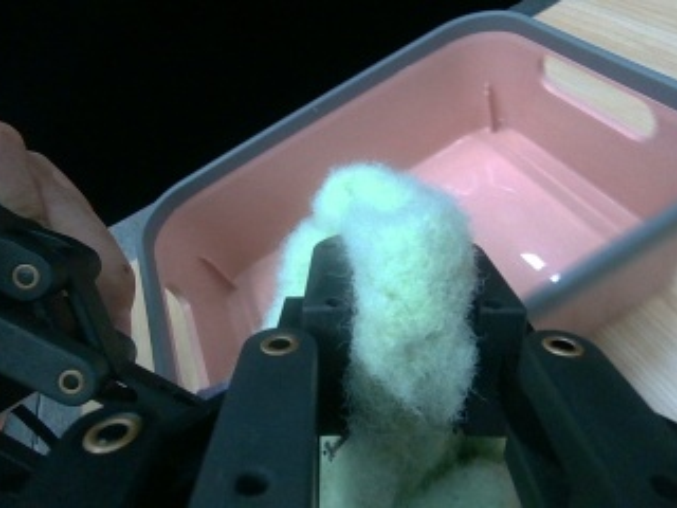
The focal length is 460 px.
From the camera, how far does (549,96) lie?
27.8cm

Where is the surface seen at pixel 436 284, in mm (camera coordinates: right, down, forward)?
(17, 5, 79)

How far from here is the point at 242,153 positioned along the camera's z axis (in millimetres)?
294

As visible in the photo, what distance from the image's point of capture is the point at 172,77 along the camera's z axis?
16.84 inches

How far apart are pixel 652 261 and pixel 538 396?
0.177 metres

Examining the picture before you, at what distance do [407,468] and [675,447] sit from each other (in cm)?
4.2

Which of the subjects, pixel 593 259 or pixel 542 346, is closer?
pixel 542 346

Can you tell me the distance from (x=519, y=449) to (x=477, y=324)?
0.020 metres

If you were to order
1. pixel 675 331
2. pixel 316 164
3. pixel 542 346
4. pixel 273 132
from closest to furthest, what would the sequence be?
pixel 542 346
pixel 675 331
pixel 273 132
pixel 316 164

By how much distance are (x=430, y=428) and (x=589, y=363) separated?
0.028m

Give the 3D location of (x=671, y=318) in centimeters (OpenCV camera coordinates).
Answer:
(16.8, 3.3, 22.6)

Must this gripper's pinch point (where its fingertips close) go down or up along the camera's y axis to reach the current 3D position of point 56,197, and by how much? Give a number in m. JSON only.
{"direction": "up", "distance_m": 0.024}

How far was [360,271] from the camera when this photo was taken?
8.3cm

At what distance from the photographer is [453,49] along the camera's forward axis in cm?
29.9

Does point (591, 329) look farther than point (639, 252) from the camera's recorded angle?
Yes

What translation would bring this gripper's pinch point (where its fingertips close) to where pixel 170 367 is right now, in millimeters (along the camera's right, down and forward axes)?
(-88, 43, 98)

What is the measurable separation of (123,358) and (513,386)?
0.082 meters

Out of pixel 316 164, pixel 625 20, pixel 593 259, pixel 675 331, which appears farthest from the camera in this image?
pixel 625 20

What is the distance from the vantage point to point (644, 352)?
222mm

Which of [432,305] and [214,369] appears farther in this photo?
[214,369]

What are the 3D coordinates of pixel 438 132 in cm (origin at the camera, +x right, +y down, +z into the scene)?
(7.4, -8.9, 33.6)

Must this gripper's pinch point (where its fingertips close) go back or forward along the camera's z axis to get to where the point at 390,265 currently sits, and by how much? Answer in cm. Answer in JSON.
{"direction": "back", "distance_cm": 3.3}

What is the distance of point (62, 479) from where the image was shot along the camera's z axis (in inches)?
1.94

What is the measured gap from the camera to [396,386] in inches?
3.06

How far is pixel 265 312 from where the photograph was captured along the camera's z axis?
12.62 inches

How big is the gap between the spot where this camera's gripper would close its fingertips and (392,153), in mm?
237

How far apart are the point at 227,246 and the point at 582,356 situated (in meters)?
0.285
